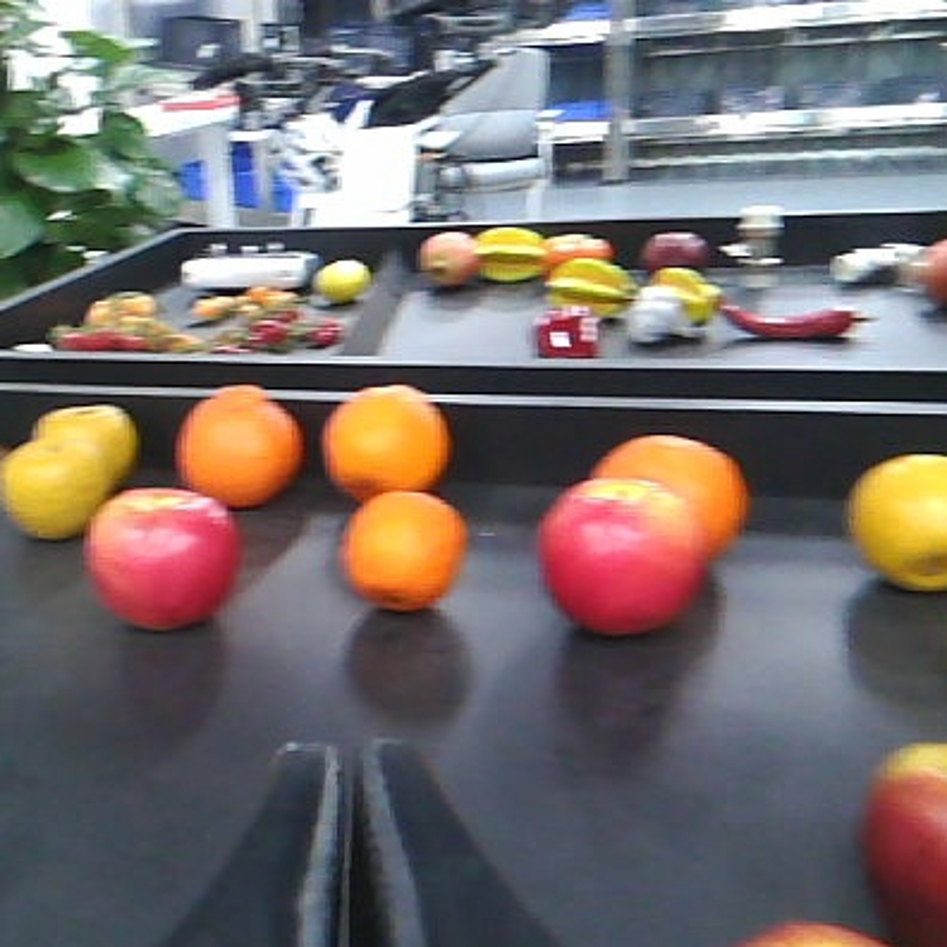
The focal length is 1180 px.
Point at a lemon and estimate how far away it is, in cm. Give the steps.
Position in the image: (926, 515)
Endpoints: (927, 455), (927, 589)
Size in pixels = 589 - 455 = 134 px
True size ~ 8.2 cm
Distance = focal length * true size / size in pixels = 1180 * 8.2 / 134 = 72.2 cm
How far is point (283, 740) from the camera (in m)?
0.633
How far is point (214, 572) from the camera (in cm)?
73.9
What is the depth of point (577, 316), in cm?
118.9
